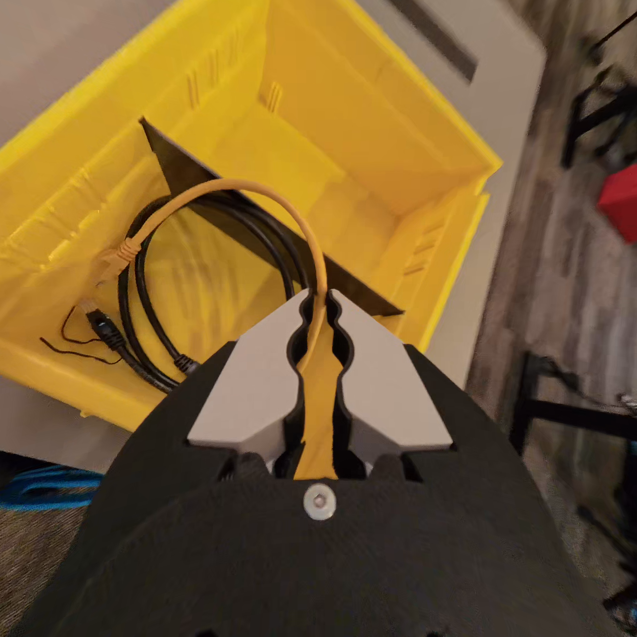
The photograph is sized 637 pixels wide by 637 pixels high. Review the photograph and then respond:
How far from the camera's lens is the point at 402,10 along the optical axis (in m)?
0.335

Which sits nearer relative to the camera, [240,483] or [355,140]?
[240,483]

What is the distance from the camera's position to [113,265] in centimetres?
17.7

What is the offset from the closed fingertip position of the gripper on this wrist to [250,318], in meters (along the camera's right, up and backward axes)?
(-0.059, -0.015, -0.080)

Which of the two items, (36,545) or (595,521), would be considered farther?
(595,521)

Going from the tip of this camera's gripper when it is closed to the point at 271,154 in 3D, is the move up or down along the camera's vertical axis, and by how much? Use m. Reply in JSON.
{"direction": "up", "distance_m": 0.140}

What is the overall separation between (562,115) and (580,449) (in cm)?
207.2

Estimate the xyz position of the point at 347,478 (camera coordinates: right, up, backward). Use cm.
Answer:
(1.8, -9.8, -16.4)

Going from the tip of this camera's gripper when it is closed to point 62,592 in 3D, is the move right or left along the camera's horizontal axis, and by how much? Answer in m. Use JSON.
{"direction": "left", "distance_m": 0.041}

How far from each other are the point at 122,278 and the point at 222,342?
0.082m

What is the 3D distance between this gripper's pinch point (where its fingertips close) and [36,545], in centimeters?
106.4

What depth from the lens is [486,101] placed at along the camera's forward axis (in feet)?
1.243

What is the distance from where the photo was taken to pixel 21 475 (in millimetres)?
485

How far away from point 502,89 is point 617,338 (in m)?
2.172

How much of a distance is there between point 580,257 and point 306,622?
7.637 feet

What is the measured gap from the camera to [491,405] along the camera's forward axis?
1.265 m

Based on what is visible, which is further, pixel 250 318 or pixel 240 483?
pixel 250 318

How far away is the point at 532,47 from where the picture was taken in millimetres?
434

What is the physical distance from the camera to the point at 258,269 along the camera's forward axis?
0.239 m

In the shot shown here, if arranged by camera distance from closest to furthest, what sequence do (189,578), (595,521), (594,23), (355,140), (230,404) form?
(189,578), (230,404), (355,140), (595,521), (594,23)

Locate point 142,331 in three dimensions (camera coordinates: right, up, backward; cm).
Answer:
(-13.4, -1.0, -20.3)

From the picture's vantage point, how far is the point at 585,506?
4.686 ft

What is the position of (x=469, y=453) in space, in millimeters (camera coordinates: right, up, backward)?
(35, -31, -62)

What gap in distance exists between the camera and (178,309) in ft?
0.699

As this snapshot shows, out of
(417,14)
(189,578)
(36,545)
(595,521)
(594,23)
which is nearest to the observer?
(189,578)

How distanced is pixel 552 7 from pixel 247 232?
10.243 ft

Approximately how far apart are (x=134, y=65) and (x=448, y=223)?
21.8cm
